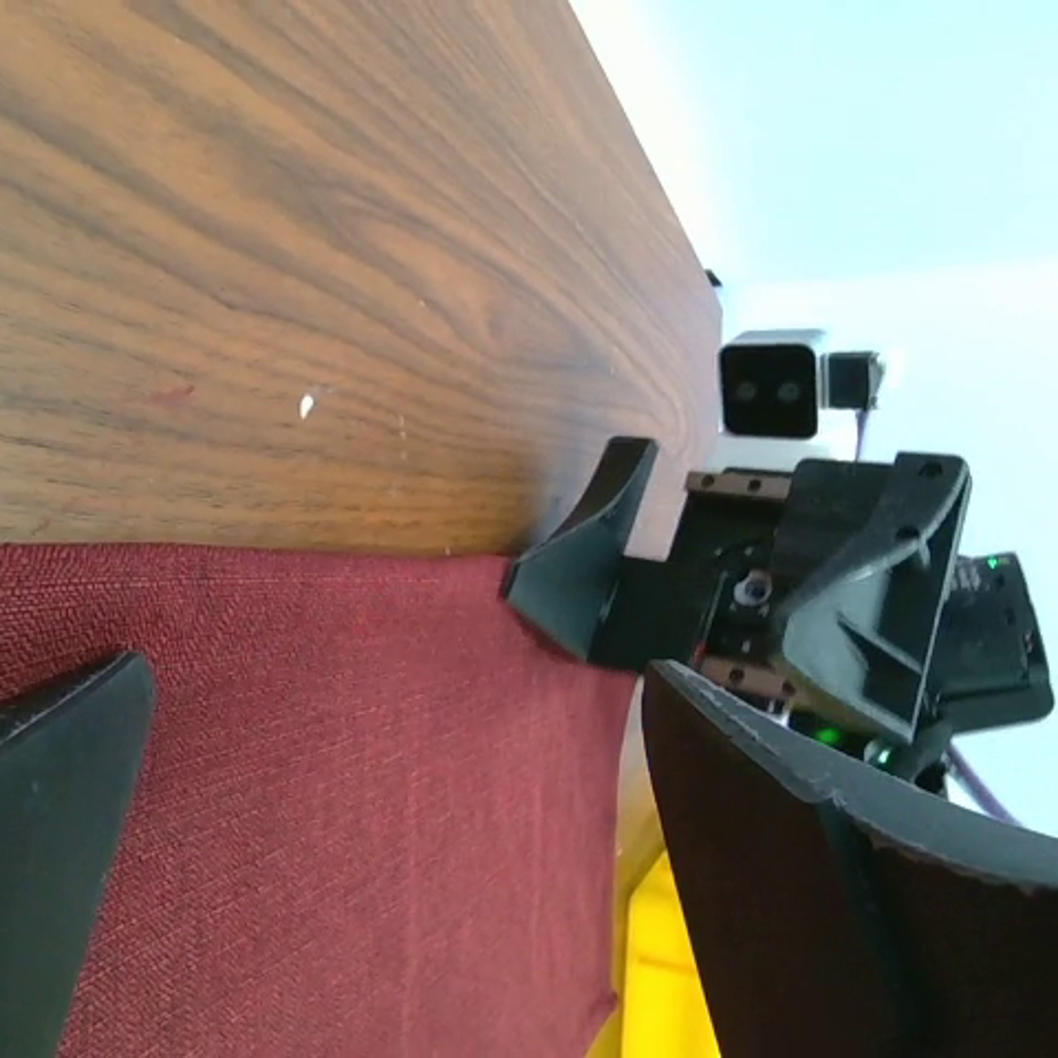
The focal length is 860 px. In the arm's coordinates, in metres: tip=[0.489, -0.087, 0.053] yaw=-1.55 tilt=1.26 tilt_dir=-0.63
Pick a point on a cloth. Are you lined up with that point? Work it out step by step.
Cloth: pixel (366, 858)
Spot straight below the gripper: (205, 662)
Gap right in the picture ≈ 0.068 m
Gap up in the picture ≈ -0.060 m
Picture right, in the arm's axes = (cos(yaw), sin(yaw)) = (cos(-1.55), sin(-1.55)) = (0.021, -1.000)
Picture up, in the arm's axes = (-sin(yaw), cos(yaw)) = (1.000, 0.021)
Move = gap right * picture right + gap up * picture up = 0.068 * (0.021, -1.000) + (-0.060) * (1.000, 0.021) = (-0.059, -0.069) m
Target = tip + move = (0.489, -0.087) + (-0.059, -0.069) = (0.430, -0.156) m
Distance to move = sqrt((-0.059)^2 + (-0.069)^2) = 0.091 m
Lined up (within 0.02 m)? 0.091 >= 0.02, so no
